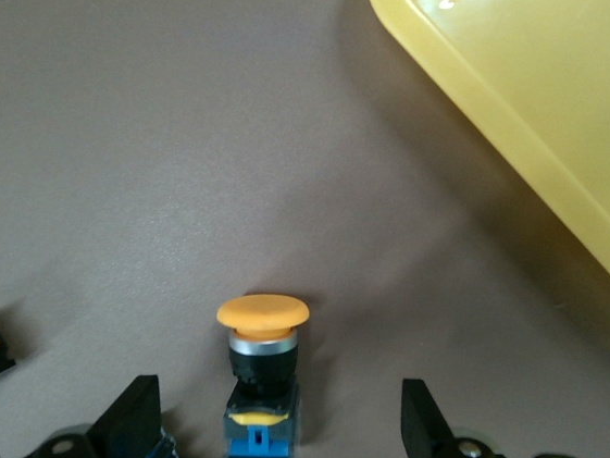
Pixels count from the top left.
camera to the surface at <35, 132> distance pls
Give it in inches. Answer in a sentence. -> Along the camera's viewing axis, the surface at <35, 132> is 7.9 inches out.
Depth comparison between the surface at <418, 188> and the surface at <140, 429>: which is farther? Answer in a sentence. -> Measured from the camera, the farther of the surface at <418, 188> and the surface at <140, 429> is the surface at <418, 188>.
What's the depth of the surface at <108, 82> in this frame in inches? Answer in a sentence. -> The camera sees the surface at <108, 82> at a depth of 7.7 inches.
At what distance from the camera does the surface at <483, 17> appear in inches? Answer in a sentence. -> From the viewpoint of this photo, the surface at <483, 17> is 7.2 inches away.
How far is the surface at <473, 273> from me, looking through this camera in inches? Answer in a sentence. -> Seen from the camera, the surface at <473, 273> lies at a depth of 7.5 inches.
Please report the distance between the lens and the surface at <340, 147>. Give it in inches. Answer in a sentence. -> The camera depth at the surface at <340, 147> is 7.5 inches.
